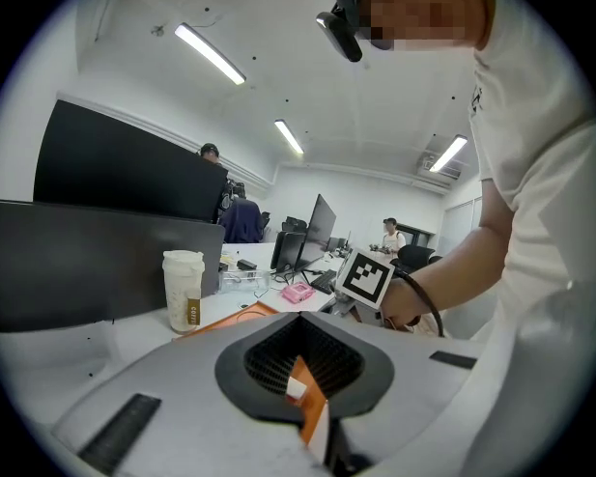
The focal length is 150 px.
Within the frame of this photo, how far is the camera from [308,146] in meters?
3.850

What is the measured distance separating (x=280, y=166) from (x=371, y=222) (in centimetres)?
333.3

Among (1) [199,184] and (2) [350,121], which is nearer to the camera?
(1) [199,184]

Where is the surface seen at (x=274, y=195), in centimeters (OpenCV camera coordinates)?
(-75.1, -139.7, 459.2)

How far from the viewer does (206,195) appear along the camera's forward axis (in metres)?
0.517

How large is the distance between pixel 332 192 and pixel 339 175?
1.845 feet

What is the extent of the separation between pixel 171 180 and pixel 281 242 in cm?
59.7

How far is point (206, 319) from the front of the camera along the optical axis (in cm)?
34.3

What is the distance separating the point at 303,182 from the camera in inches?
167.86

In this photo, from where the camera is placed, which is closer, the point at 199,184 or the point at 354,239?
the point at 199,184

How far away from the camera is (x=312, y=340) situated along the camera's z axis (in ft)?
0.270

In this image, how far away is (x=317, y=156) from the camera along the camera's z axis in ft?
13.398

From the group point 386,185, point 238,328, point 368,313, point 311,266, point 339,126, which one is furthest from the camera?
point 386,185

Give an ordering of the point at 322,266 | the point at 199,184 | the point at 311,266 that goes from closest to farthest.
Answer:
1. the point at 199,184
2. the point at 311,266
3. the point at 322,266

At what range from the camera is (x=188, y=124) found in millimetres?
2026

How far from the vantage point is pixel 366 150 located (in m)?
3.314

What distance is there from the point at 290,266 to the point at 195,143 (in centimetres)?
294.6

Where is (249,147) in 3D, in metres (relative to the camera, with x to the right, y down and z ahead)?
(-1.297, -2.462, 3.449)

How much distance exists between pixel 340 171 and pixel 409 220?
7.595 feet

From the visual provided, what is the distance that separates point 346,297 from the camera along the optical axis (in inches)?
7.75

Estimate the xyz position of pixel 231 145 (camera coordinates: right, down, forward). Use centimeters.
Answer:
(-161.1, -226.3, 300.3)

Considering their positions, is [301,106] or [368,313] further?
[301,106]

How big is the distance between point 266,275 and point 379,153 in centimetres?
424.3
